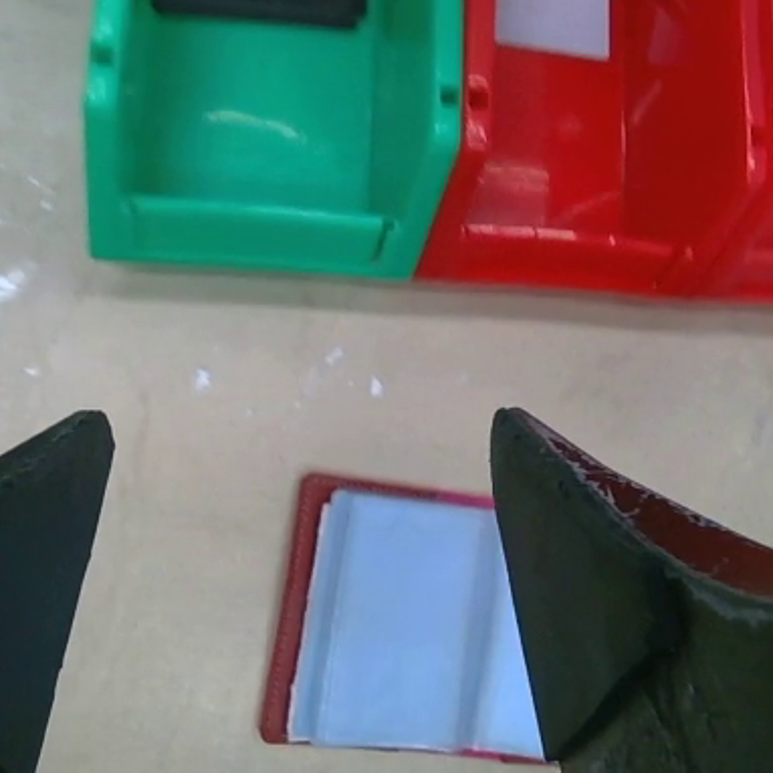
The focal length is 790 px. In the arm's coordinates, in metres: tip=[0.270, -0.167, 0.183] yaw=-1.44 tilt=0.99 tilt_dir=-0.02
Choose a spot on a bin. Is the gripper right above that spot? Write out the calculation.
Bin: at (271, 218)
Where the gripper would land: (223, 416)
Error right in the picture: about 0.012 m
Error up in the picture: about 0.070 m
Picture right, in the arm's axes = (cos(yaw), sin(yaw)) = (cos(-1.44), sin(-1.44)) = (0.130, -0.991)
Picture up, in the arm's axes = (-sin(yaw), cos(yaw)) = (0.991, 0.130)
Move = error right * picture right + error up * picture up = 0.012 * (0.130, -0.991) + 0.070 * (0.991, 0.130) = (0.071, -0.003) m
New position = tip + move = (0.270, -0.167) + (0.071, -0.003) = (0.341, -0.170) m
Length of the move = sqrt(0.071^2 + (-0.003)^2) = 0.071 m
Lined up (within 0.02 m)? 0.071 >= 0.02, so no
